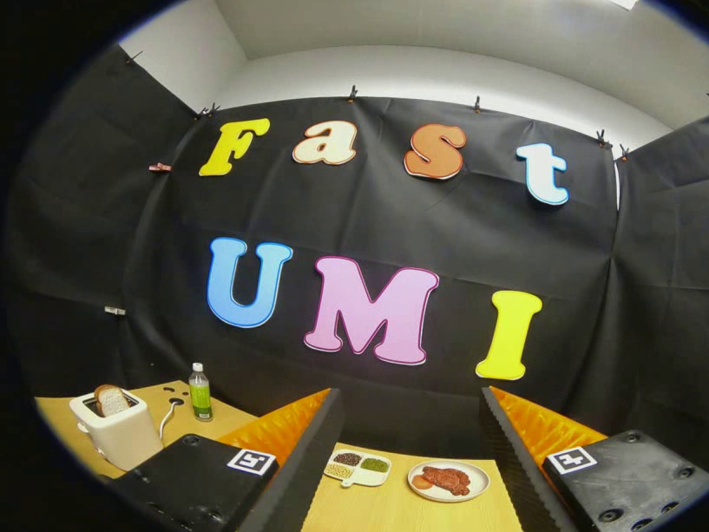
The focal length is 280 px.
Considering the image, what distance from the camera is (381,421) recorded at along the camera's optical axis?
28.44 inches

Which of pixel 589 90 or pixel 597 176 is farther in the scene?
pixel 589 90

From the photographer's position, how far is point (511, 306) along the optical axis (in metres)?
0.735

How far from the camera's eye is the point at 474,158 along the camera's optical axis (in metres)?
0.852

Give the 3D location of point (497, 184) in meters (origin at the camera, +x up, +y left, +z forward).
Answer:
(0.319, -0.457, 0.819)

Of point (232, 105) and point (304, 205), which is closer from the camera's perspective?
point (304, 205)

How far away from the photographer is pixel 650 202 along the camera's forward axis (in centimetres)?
57.6

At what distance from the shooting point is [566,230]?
2.457ft

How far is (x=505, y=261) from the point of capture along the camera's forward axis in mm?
766

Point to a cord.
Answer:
(168, 414)

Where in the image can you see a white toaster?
(119, 432)

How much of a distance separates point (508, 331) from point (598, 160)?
0.916m

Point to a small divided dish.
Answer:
(357, 468)

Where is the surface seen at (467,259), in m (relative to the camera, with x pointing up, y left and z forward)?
(0.022, -0.328, 0.787)

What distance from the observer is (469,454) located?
647 millimetres

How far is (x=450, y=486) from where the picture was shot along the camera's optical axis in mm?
421

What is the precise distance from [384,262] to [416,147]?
1.575 feet

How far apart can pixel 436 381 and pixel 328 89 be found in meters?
1.441

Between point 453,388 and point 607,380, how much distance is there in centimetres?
52.8

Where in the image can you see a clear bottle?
(200, 392)

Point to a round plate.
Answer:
(449, 481)
